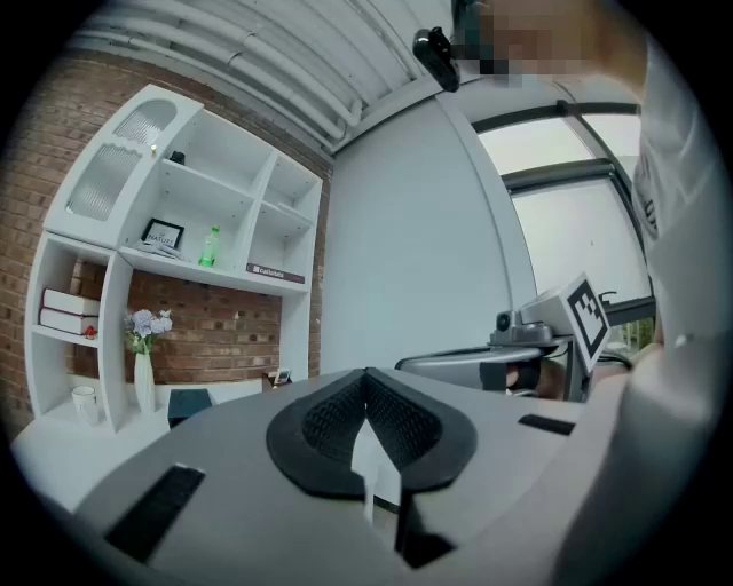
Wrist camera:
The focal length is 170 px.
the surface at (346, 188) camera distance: 50 inches
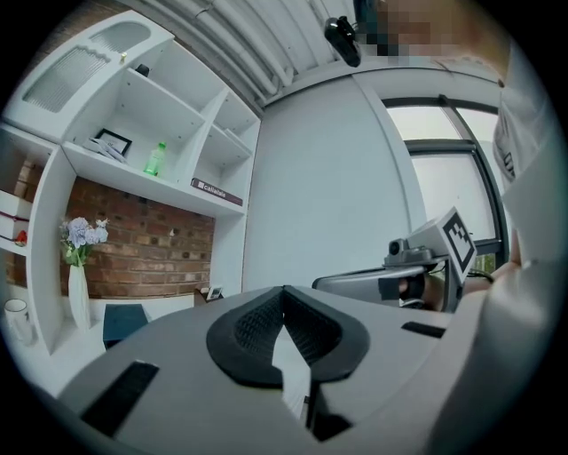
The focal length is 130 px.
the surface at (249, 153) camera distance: 26 inches
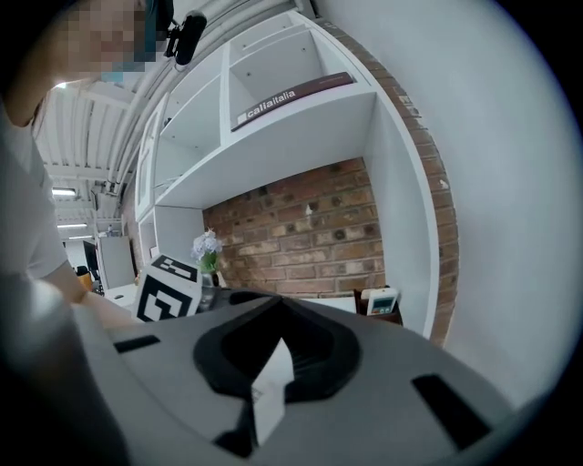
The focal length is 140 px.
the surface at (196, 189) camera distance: 15 inches
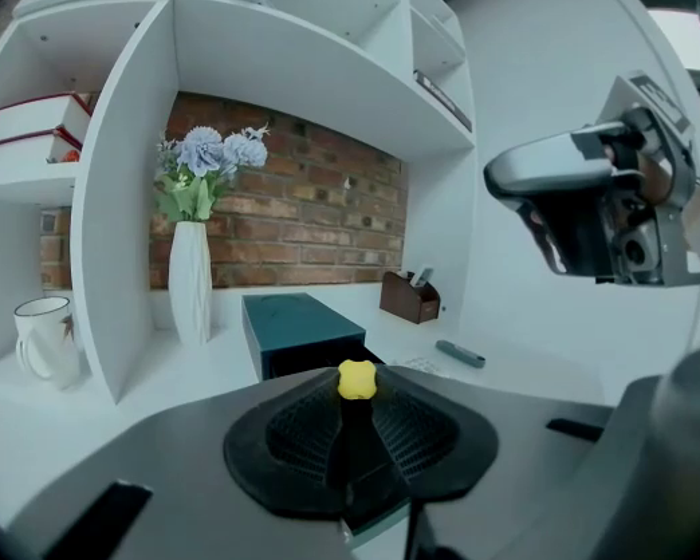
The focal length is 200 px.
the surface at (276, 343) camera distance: 9 inches
